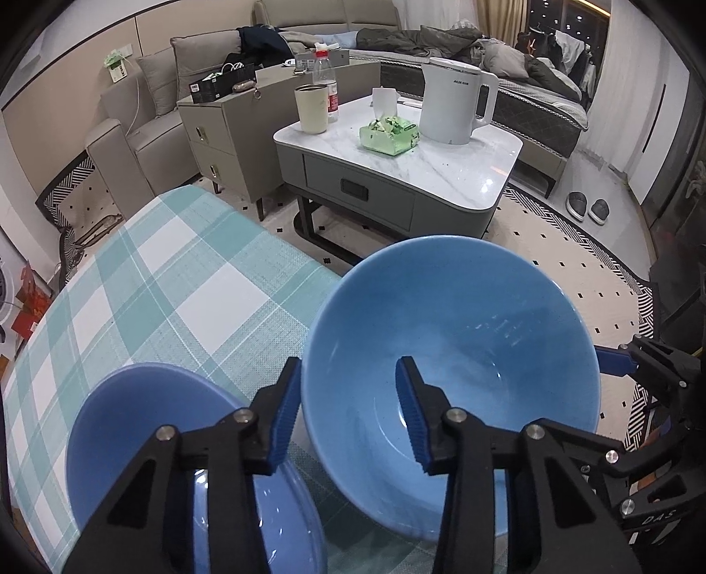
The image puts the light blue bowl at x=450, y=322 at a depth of 7.4 in.
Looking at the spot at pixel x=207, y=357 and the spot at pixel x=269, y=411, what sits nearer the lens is the spot at pixel x=269, y=411.
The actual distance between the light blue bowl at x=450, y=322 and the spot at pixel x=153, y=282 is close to 12.3 in.
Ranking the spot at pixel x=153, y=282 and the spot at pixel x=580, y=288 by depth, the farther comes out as the spot at pixel x=580, y=288.
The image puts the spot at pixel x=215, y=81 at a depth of 19.8 in.
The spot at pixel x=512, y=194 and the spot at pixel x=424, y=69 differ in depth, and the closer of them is the spot at pixel x=424, y=69.
